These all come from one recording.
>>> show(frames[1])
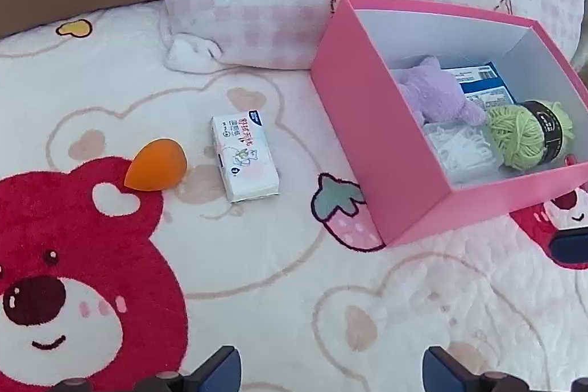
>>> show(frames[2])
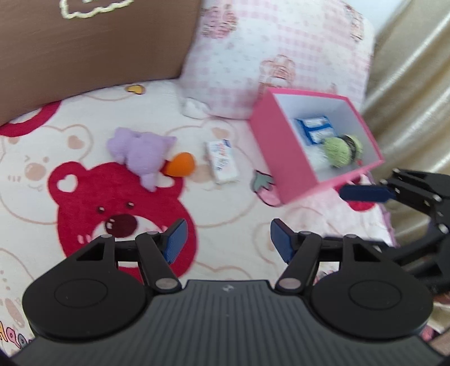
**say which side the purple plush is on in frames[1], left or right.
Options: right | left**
right

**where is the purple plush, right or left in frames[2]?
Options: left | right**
left

